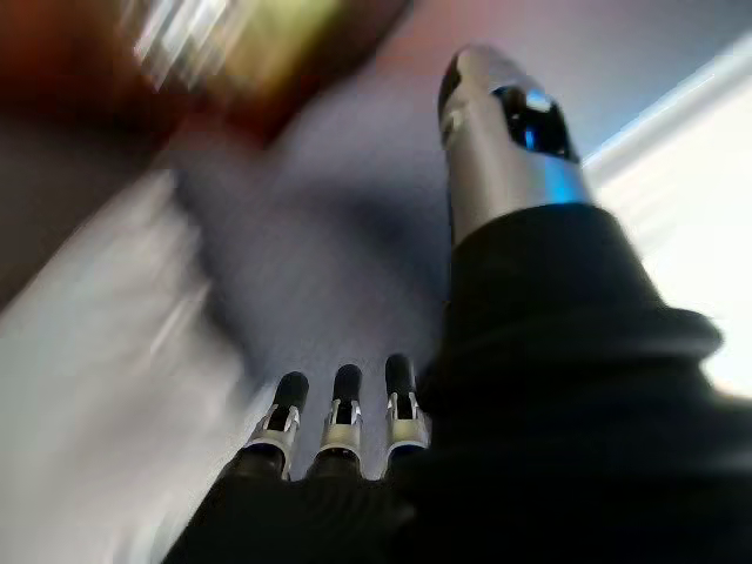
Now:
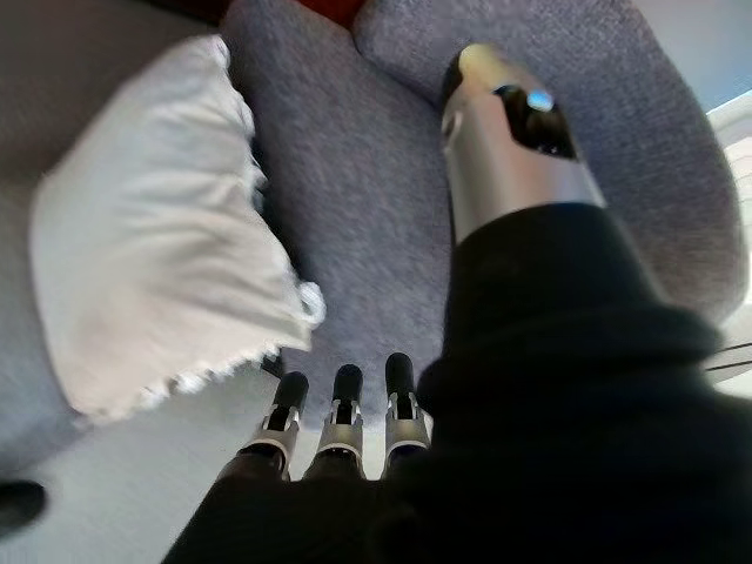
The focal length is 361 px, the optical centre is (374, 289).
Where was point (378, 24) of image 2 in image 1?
[296, 150]
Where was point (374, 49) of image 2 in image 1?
[295, 168]
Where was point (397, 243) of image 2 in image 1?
[344, 327]
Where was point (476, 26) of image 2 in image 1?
[374, 142]
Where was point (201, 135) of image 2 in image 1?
[158, 268]
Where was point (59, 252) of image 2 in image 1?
[17, 397]
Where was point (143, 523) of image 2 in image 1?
out of view
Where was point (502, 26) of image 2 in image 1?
[394, 140]
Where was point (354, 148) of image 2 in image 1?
[293, 254]
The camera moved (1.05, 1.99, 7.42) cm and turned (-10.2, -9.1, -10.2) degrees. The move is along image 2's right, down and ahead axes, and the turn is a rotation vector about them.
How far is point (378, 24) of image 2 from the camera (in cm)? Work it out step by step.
In image 1: (296, 150)
Lens distortion: small
Corrected for the turn = (296, 150) rotated by (10.2, 9.1, 10.2) degrees = (383, 66)
Parallax in y = 66 − 24 = 42 px
Pixels from centre = 66 − 289 = -223 px
Depth = (focal length × move down − pixels from centre × move ahead) ÷ parallax = (361 × 1.99 − (-223) × 7.42) ÷ 42 = (718.39 − (-1654.66)) ÷ 42 = 2373.05 ÷ 42 = 56.5 cm
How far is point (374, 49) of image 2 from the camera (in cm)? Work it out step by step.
In image 1: (295, 168)
Lens distortion: small
Corrected for the turn = (295, 168) rotated by (10.2, 9.1, 10.2) degrees = (379, 86)
Parallax in y = 86 − 49 = 37 px
Pixels from centre = 86 − 289 = -203 px
Depth = (focal length × move down − pixels from centre × move ahead) ÷ parallax = (361 × 1.99 − (-203) × 7.42) ÷ 37 = (718.39 − (-1506.26)) ÷ 37 = 2224.65 ÷ 37 = 60.1 cm
